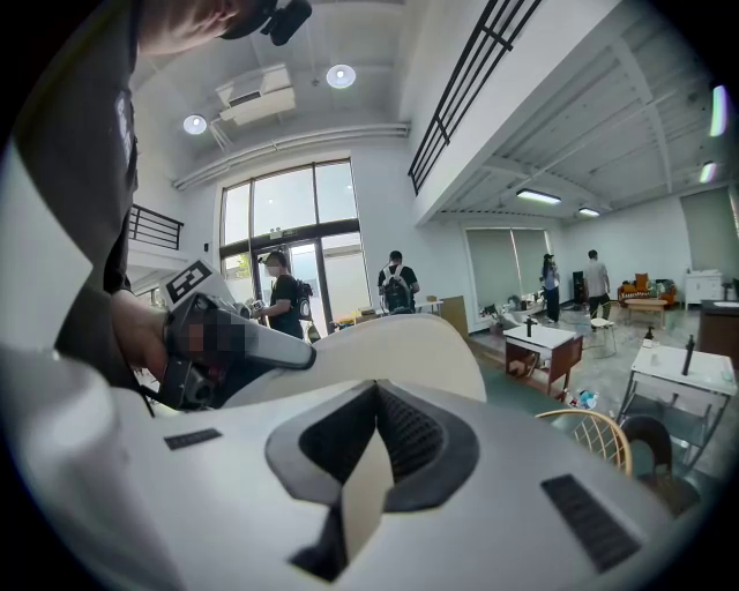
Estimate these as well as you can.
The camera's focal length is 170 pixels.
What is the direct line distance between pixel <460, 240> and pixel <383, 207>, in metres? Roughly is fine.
1.8

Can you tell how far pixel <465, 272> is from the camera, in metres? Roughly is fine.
3.6

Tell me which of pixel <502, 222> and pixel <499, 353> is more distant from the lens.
pixel <502, 222>

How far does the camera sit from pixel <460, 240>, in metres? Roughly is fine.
3.6

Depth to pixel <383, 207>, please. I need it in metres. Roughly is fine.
3.5

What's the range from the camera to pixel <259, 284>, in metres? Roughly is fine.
3.5

